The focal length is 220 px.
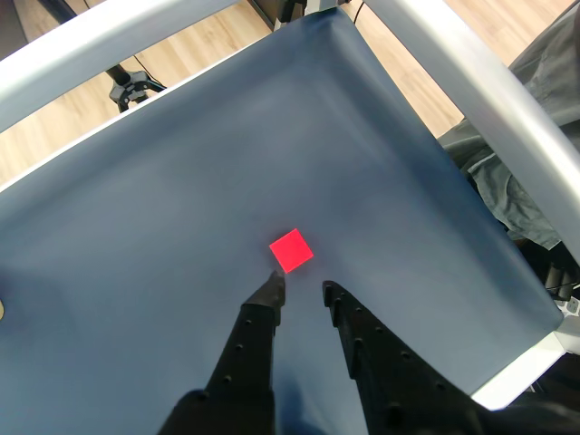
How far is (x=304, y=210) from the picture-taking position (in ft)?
0.593

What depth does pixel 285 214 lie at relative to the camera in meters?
0.180

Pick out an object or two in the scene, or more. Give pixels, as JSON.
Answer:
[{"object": "cube", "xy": [290, 250]}]
